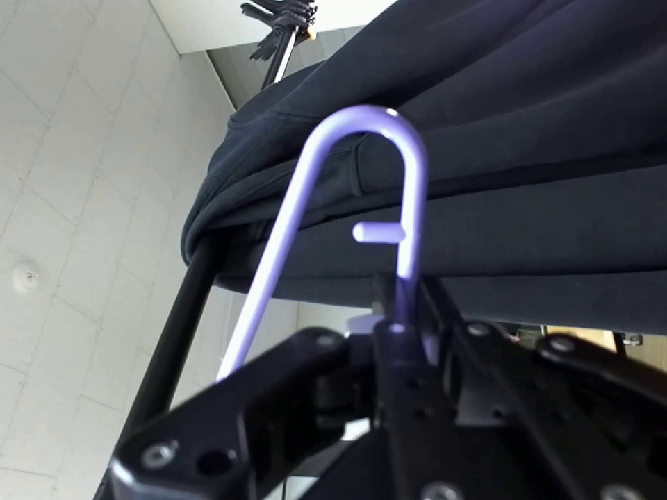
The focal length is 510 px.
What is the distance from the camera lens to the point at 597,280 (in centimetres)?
32.4

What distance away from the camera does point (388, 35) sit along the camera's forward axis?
0.383 m

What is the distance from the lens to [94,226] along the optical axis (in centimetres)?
200.8

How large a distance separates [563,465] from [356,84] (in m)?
0.357

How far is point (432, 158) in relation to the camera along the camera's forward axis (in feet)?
1.229

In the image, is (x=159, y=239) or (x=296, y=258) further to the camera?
(x=159, y=239)

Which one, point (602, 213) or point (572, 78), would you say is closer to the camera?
point (602, 213)

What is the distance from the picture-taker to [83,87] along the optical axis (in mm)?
1998

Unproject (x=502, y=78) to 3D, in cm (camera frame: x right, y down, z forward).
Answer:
(12.1, -12.3, 37.0)

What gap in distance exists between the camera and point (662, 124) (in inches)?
13.74

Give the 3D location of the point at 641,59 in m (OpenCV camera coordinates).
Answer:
(0.206, -0.128, 0.350)

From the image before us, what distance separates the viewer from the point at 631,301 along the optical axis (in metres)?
0.317

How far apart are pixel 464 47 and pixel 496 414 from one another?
33.4cm

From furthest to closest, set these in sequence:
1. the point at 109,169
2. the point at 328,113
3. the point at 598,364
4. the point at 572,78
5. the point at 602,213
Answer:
the point at 109,169 > the point at 328,113 > the point at 572,78 > the point at 602,213 > the point at 598,364

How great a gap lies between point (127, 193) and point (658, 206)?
2.220 m

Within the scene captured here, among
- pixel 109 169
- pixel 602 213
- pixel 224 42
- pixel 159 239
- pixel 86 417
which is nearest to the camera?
pixel 602 213

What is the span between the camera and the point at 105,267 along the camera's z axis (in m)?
2.055

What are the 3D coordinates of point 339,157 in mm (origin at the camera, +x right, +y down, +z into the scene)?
(4, -70, 385)

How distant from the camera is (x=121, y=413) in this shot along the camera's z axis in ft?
6.862

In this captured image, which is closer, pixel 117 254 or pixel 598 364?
pixel 598 364

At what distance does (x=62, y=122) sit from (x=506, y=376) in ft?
6.962

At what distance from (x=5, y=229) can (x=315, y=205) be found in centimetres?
159.4

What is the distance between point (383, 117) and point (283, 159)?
281 millimetres
